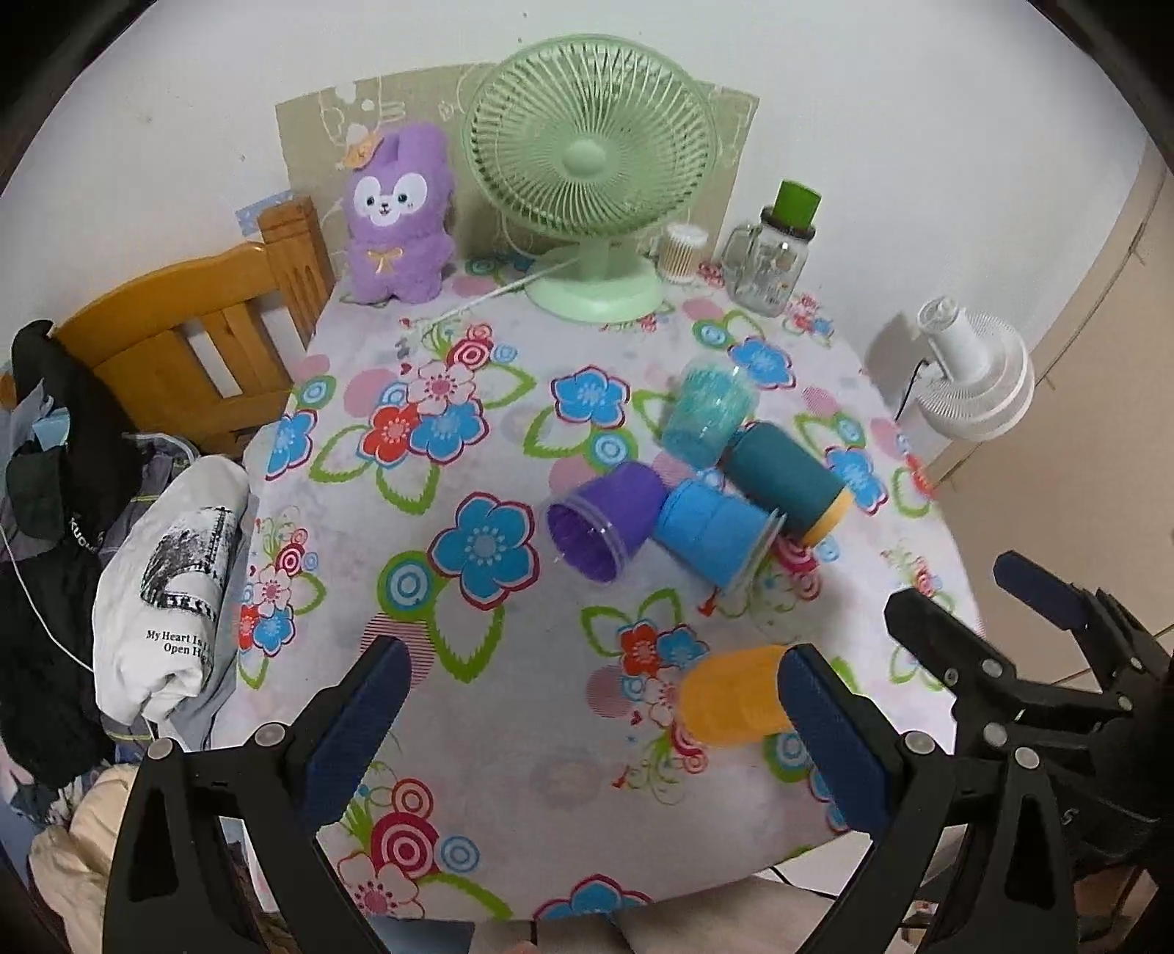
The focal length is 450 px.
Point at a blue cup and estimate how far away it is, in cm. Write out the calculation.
Pixel: (715, 531)
Endpoints: (666, 502), (760, 559)
Span in the image = sqrt((760 - 666)^2 + (559 - 502)^2) = 110 px
True span: about 7.9 cm
Depth = focal length * true span / span in the image = 450 * 7.9 / 110 = 32.3 cm
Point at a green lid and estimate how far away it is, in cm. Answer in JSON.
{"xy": [797, 203], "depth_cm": 39.9}
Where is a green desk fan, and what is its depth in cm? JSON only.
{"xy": [588, 137], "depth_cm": 26.2}
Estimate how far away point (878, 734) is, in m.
0.067
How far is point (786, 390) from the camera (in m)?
0.467
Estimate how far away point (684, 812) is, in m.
0.257
